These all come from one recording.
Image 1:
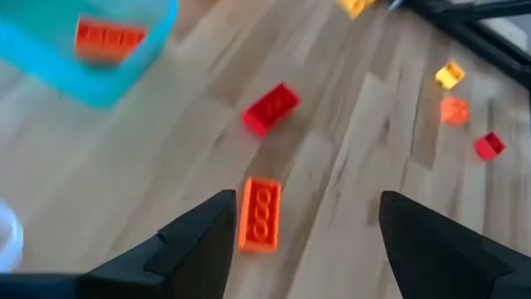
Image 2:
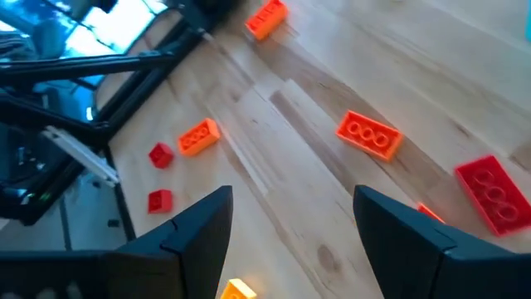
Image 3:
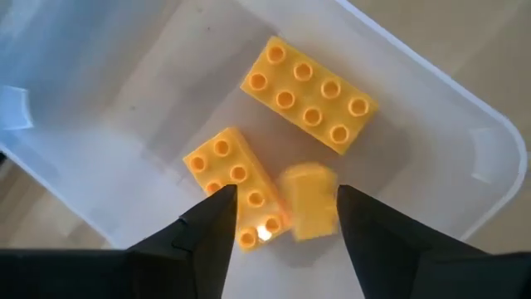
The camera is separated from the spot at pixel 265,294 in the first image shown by 31.7 cm.
